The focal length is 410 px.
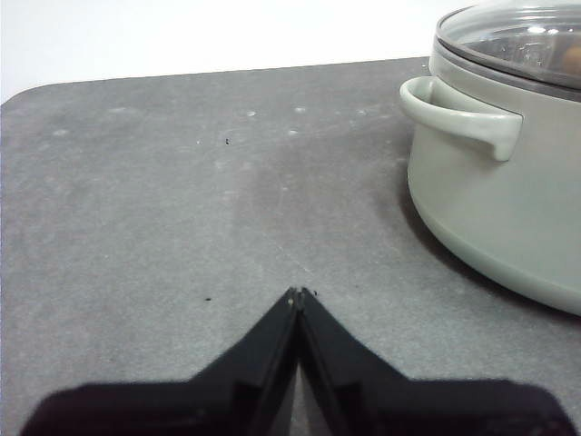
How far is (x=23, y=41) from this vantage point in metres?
0.640

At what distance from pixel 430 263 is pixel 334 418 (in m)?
0.238

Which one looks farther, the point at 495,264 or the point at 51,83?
the point at 51,83

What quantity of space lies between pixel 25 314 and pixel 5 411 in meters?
0.071

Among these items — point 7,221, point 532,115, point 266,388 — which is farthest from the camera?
point 7,221

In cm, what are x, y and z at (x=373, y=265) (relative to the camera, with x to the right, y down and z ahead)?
(5.4, 3.4, 29.5)

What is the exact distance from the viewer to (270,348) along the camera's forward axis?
9.0 centimetres

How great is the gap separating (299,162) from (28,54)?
52.4cm

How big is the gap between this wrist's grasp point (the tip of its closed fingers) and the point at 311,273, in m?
0.158

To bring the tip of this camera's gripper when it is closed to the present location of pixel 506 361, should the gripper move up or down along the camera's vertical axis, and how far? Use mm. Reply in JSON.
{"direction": "down", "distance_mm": 52}

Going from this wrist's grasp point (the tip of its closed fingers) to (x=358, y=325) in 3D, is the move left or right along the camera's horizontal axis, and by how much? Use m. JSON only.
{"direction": "right", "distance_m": 0.037}

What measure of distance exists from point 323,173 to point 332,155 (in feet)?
0.120

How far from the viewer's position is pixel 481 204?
0.778 feet

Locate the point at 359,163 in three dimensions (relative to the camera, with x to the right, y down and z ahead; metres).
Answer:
(0.063, -0.056, 0.417)

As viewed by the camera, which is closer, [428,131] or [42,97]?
[428,131]

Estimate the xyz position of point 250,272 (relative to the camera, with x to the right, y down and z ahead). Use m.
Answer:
(-0.034, 0.038, 0.294)

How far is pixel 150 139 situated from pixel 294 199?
0.716 feet

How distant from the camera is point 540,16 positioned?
0.325 metres

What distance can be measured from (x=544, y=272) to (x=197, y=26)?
61.7 cm

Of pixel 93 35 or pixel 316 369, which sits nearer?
pixel 316 369

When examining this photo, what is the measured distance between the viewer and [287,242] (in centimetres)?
31.9

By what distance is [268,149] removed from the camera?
451 mm

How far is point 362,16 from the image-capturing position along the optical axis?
67.0cm

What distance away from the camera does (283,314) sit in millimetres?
107

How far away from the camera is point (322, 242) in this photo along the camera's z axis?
318 mm

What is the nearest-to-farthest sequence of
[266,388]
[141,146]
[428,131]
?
[266,388] < [428,131] < [141,146]

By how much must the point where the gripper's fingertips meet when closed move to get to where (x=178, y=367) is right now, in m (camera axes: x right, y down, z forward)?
(-0.067, 0.057, 0.101)
